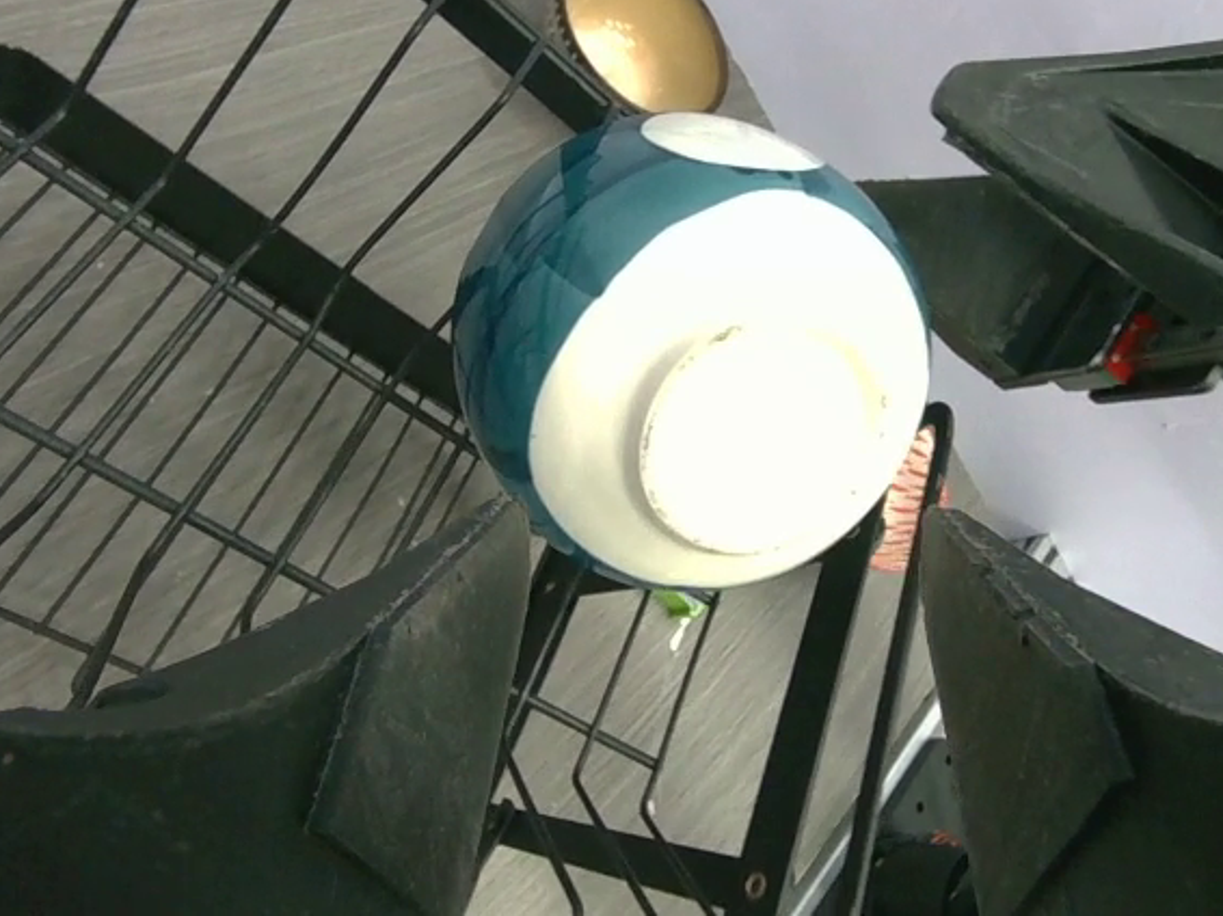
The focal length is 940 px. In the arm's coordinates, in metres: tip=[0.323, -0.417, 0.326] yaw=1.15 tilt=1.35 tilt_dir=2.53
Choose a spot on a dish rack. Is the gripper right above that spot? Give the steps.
Dish rack: at (199, 623)
Where the gripper would land: (243, 687)
Gap right in the picture: about -0.020 m
Gap up in the picture: about 0.023 m
Picture right, in the arm's axes = (cos(yaw), sin(yaw)) = (cos(1.15), sin(1.15)) = (0.408, 0.913)
Picture up, in the arm's axes = (-sin(yaw), cos(yaw)) = (-0.913, 0.408)
Move = gap right * picture right + gap up * picture up = -0.020 * (0.408, 0.913) + 0.023 * (-0.913, 0.408) = (-0.029, -0.009) m
Goal = tip + move = (0.323, -0.417) + (-0.029, -0.009) = (0.294, -0.426) m
Length of the move = sqrt((-0.029)^2 + (-0.009)^2) = 0.030 m
Lined up (within 0.02 m)? 0.030 >= 0.02, so no
